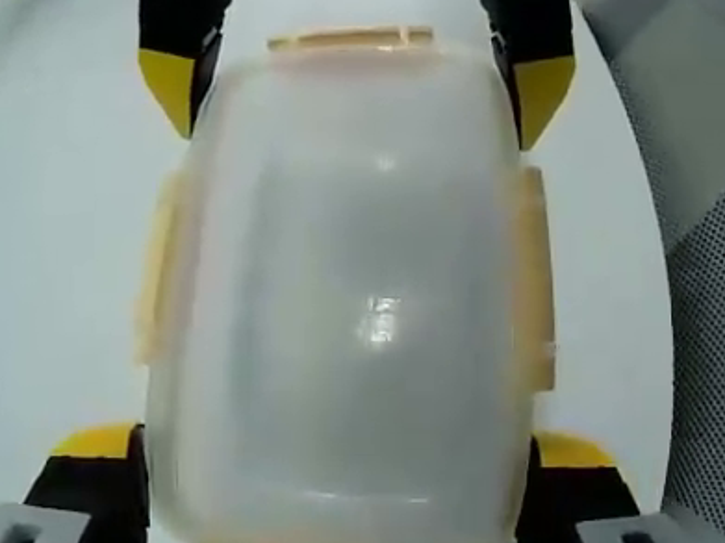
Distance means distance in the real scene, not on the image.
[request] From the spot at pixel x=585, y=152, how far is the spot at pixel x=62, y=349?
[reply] Measured point to point, the spot at pixel x=585, y=152 and the spot at pixel x=62, y=349 are 33 cm apart.
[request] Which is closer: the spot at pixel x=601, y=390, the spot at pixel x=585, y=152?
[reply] Between the spot at pixel x=601, y=390 and the spot at pixel x=585, y=152, the one more in the foreground is the spot at pixel x=601, y=390.
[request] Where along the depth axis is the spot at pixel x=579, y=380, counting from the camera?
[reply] The camera sees the spot at pixel x=579, y=380 at a depth of 16 cm.
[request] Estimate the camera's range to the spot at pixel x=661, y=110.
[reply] In camera coordinates, the spot at pixel x=661, y=110 has a depth of 19 cm.
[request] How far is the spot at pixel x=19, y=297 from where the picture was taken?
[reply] The camera is separated from the spot at pixel x=19, y=297 by 20 cm.
